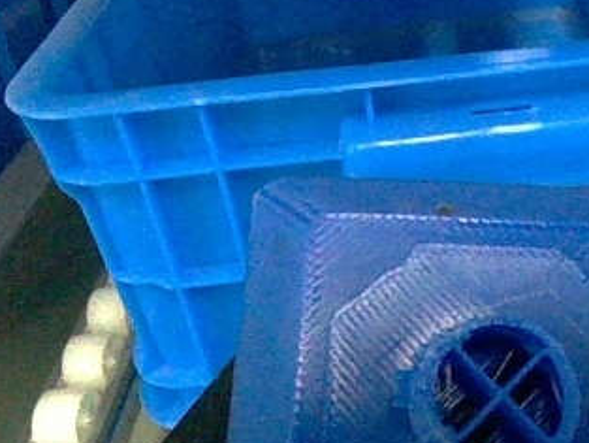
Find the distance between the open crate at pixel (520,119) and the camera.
22.8 cm or so.
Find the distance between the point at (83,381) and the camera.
39.3 cm or so.
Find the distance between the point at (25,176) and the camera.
52.1 cm or so.
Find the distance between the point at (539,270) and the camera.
6.6 cm or so.
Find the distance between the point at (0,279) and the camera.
44.6 cm or so.
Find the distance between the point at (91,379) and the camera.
39.3 cm or so.
